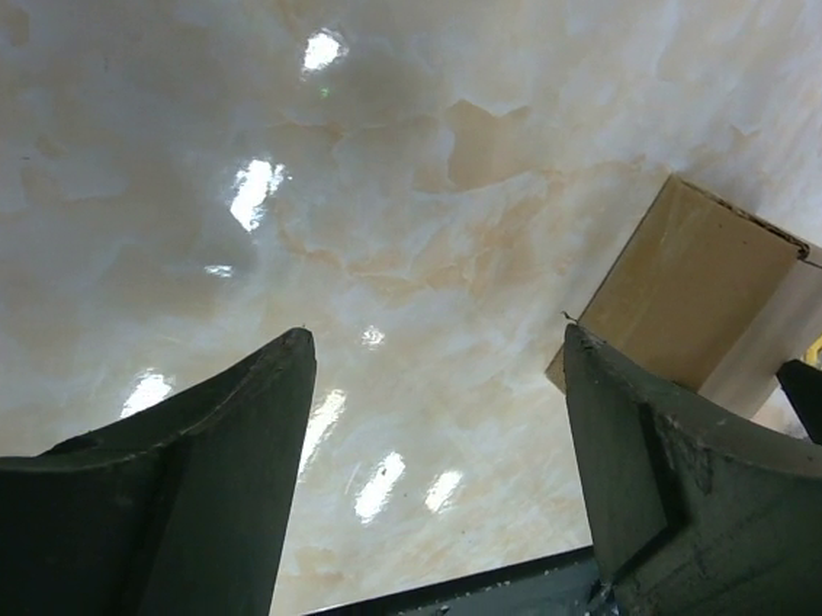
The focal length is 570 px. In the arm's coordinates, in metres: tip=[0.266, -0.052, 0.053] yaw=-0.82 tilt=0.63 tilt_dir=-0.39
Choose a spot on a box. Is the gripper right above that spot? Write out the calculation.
Box: pixel (710, 297)
Where the gripper would land: (363, 264)
Error right in the image ≈ 0.127 m
Error up in the image ≈ -0.039 m
Image right, in the arm's axes = (cos(yaw), sin(yaw)) = (cos(-0.82), sin(-0.82)) = (0.682, -0.731)
Image up, in the arm's axes = (-sin(yaw), cos(yaw)) = (0.731, 0.682)
Move = error right · image right + error up · image up = 0.127 · (0.682, -0.731) + (-0.039) · (0.731, 0.682) = (0.058, -0.119) m
Target = tip + move = (0.266, -0.052) + (0.058, -0.119) = (0.324, -0.171) m
Distance to move = √(0.058² + (-0.119)²) = 0.132 m
Lined up (within 0.02 m)? 0.132 ≥ 0.02, so no
